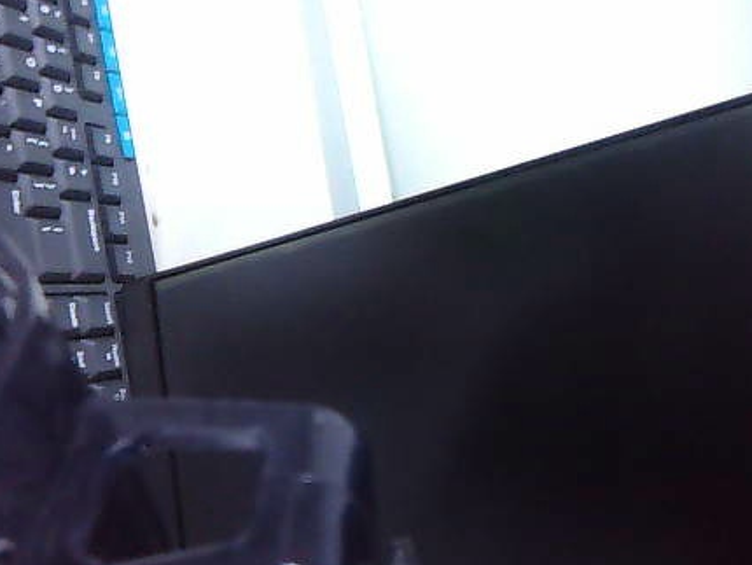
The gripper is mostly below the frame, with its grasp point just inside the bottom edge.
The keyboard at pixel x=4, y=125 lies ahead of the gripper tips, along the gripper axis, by 10 in.
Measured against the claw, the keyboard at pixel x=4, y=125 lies left.
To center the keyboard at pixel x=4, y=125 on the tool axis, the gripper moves 7 in to the left and 2 in down.
